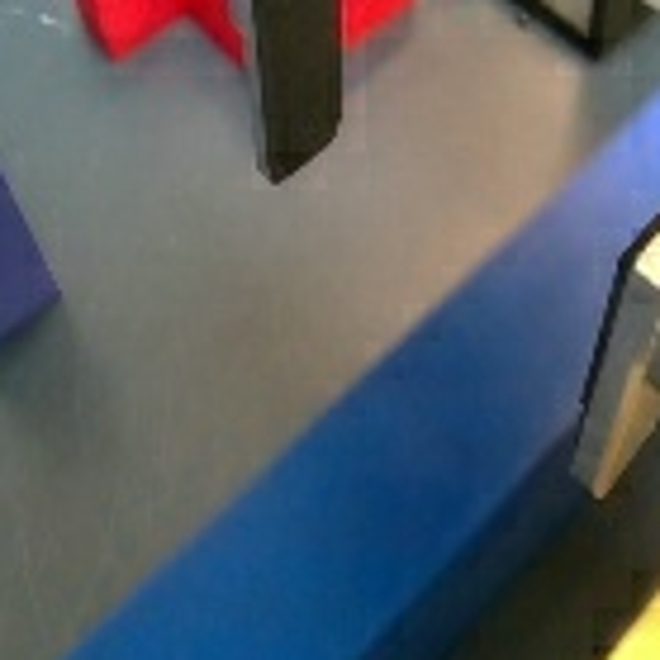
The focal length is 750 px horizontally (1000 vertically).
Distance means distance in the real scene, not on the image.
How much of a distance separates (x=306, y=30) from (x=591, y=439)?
0.089m

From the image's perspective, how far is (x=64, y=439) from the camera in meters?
0.212

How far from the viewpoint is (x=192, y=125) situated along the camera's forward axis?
27.3 cm

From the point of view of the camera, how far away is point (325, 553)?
0.140 metres

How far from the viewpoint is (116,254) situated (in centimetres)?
24.6

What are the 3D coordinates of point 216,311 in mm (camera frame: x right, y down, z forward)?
(-34, -4, 227)

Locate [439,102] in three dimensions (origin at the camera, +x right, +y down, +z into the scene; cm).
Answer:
(3.8, -5.8, 25.9)

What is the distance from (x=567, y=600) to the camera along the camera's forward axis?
165mm

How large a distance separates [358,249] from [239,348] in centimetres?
4.3

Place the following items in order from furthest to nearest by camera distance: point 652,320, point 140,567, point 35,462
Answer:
1. point 35,462
2. point 140,567
3. point 652,320

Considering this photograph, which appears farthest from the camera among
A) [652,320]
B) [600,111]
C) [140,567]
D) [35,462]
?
[600,111]

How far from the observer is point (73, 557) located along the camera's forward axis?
0.192 metres

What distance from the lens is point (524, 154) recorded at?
24.1 centimetres

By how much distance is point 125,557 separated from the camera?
0.190 meters

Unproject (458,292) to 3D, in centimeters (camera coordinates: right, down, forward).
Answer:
(2.9, -0.6, 16.7)

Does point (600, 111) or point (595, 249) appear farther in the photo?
point (600, 111)

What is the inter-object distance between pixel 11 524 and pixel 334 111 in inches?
4.60

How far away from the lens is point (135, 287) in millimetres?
237

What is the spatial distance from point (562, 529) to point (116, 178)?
17.4 centimetres

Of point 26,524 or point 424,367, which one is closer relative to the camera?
point 424,367

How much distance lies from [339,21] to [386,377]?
0.062m

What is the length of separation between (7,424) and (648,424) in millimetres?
173
